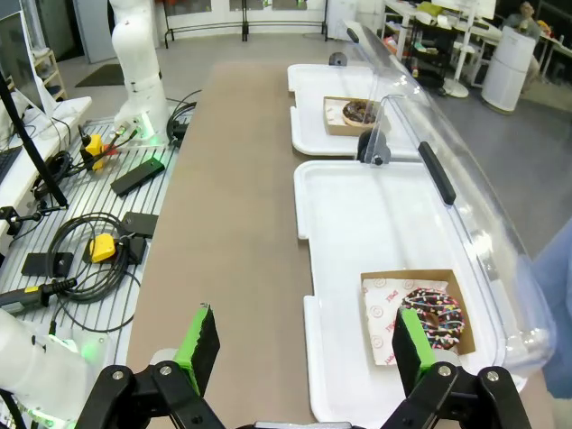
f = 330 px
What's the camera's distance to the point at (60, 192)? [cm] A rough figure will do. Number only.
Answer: 61
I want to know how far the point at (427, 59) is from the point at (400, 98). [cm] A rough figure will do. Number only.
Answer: 293
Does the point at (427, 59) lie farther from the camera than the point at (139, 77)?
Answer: Yes.
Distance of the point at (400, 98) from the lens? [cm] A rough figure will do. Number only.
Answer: 44
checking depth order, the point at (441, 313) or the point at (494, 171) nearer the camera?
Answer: point at (441, 313)
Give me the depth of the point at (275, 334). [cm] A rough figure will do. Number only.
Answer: 40
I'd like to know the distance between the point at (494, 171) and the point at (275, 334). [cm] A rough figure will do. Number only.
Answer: 231
